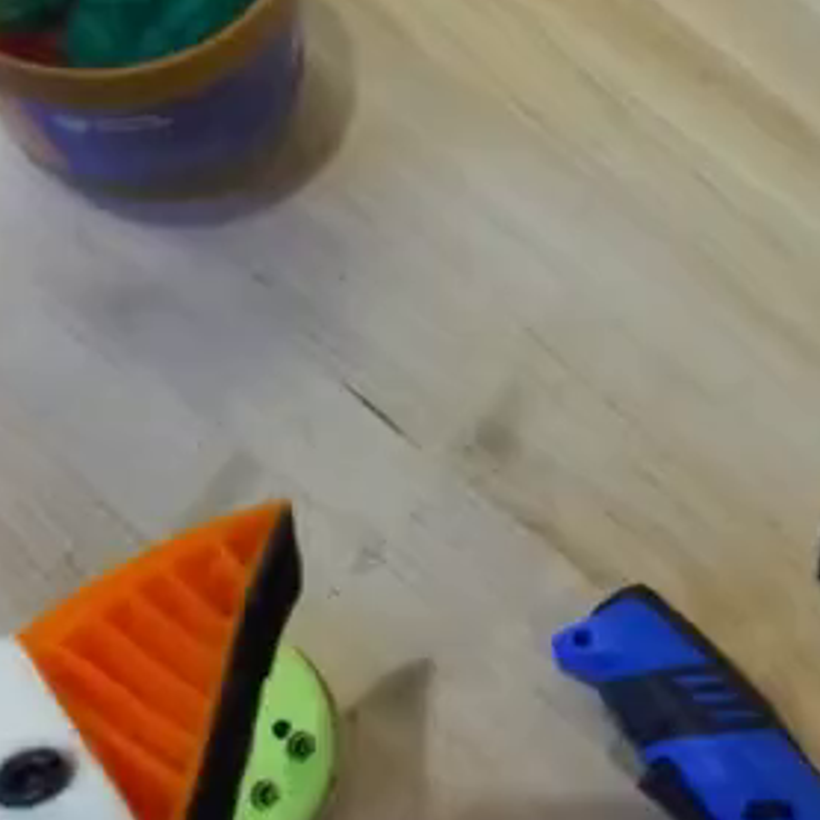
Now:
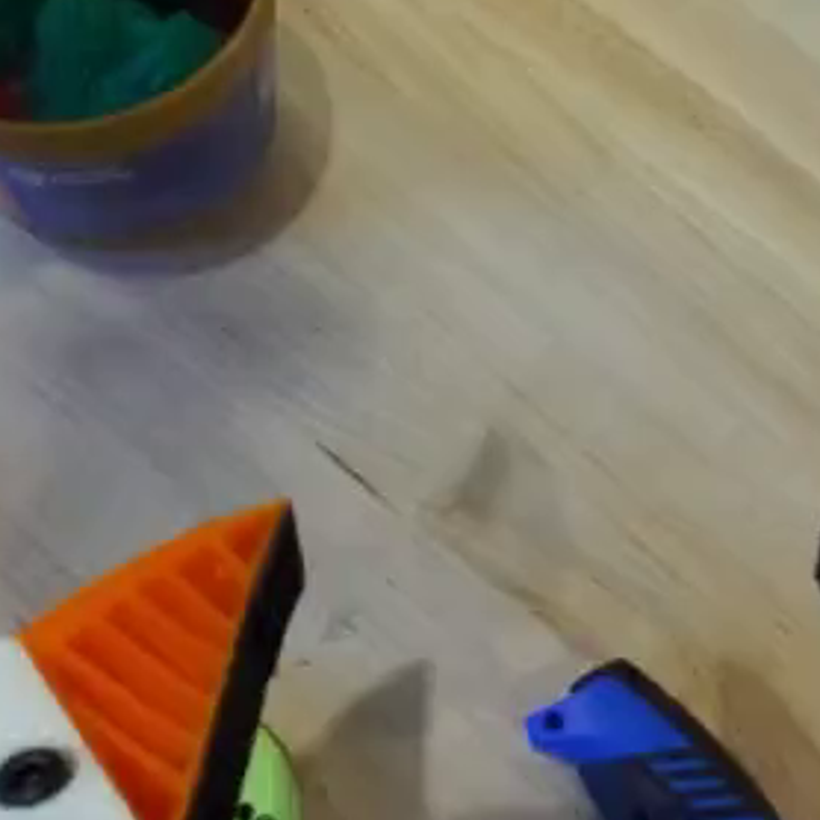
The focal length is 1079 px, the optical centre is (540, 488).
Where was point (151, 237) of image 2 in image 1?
[184, 186]
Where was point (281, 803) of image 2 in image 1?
[317, 721]
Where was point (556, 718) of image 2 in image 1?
[581, 634]
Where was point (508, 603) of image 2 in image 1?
[529, 536]
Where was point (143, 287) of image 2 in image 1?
[175, 235]
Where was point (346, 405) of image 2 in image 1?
[372, 348]
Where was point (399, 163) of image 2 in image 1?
[421, 117]
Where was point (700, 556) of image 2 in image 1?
[711, 492]
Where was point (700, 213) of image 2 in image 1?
[711, 166]
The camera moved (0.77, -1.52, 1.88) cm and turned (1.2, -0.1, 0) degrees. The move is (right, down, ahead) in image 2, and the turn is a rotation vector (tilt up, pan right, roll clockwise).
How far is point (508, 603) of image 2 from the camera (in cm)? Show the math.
In image 1: (529, 536)
Lens distortion: small
With the camera's turn undone = (529, 536) rotated by (-1.2, 0.1, 0) degrees = (531, 559)
Parallax in y = 559 − 603 = -44 px
Pixels from centre = 559 − 488 = 71 px
Depth = (focal length × move down − pixels from centre × move ahead) ÷ parallax = (1079 × (-1.52) − 71 × 1.88) ÷ (-44) = (-1640.08 − 133.48) ÷ (-44) = -1773.56 ÷ (-44) = 40.3 cm
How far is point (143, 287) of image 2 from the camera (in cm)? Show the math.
In image 1: (175, 235)
Lens distortion: small
With the camera's turn undone = (175, 235) rotated by (-1.2, 0.1, 0) degrees = (179, 259)
Parallax in x = 179 − 143 = 36 px
Pixels from centre = 179 − 540 = -361 px
Depth = (focal length × move right − pixels from centre × move ahead) ÷ parallax = (1079 × 0.77 − (-361) × 1.88) ÷ 36 = (830.83 − (-678.68)) ÷ 36 = 1509.51 ÷ 36 = 41.9 cm
